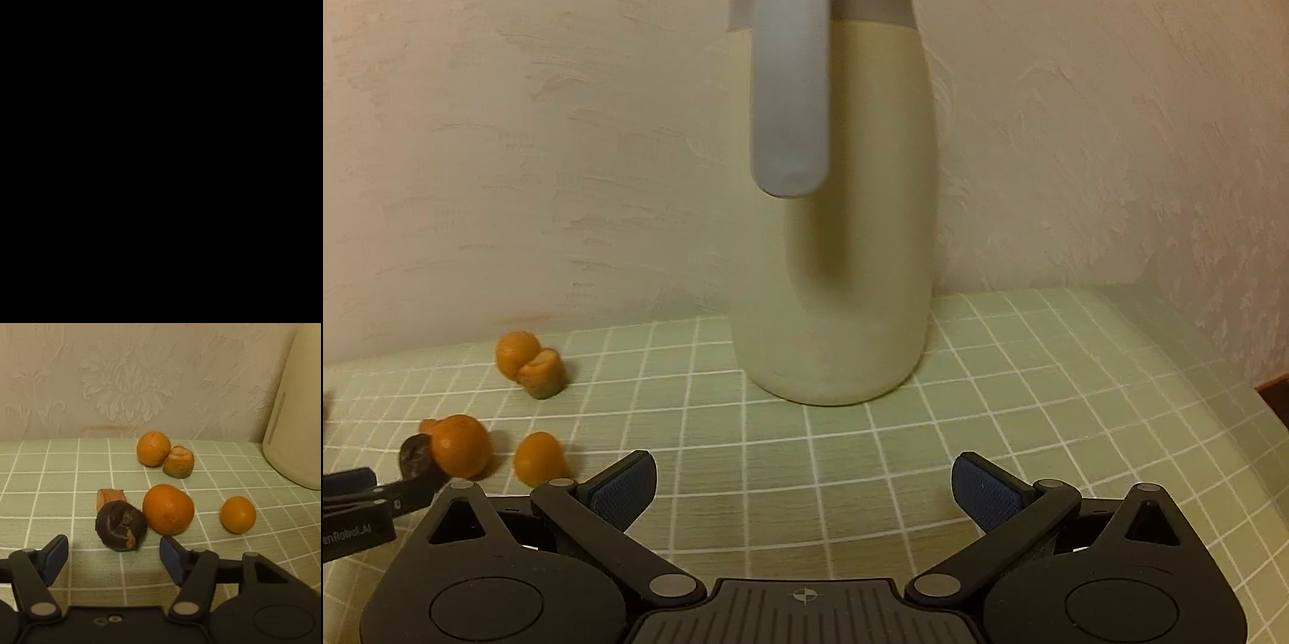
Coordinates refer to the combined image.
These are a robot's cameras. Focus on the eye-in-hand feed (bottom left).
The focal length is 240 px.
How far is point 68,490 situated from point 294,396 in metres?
0.290

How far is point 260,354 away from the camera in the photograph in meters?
0.306

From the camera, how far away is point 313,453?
264mm

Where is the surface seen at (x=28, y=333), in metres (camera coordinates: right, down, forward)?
(-0.150, -0.184, 0.218)

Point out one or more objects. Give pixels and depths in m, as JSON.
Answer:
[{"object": "green checked cloth", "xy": [24, 496], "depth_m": 0.203}]

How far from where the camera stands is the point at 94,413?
1.007ft

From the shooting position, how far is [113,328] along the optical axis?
9.67 inches

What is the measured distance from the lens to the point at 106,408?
30.8cm

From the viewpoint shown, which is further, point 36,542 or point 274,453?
point 274,453

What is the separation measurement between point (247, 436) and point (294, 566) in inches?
9.89

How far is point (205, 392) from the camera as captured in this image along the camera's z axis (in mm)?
327

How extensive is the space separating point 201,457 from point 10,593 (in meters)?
0.259

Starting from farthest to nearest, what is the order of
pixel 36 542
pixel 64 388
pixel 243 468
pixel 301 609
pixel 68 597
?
pixel 243 468 > pixel 64 388 > pixel 36 542 > pixel 68 597 > pixel 301 609

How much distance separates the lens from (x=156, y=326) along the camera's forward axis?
10.07 inches

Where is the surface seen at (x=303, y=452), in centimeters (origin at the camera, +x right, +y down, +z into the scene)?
(18.8, -3.8, 27.2)

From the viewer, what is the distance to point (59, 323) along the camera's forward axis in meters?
0.224

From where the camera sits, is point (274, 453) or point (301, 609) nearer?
point (301, 609)

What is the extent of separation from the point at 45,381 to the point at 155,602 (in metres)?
0.278
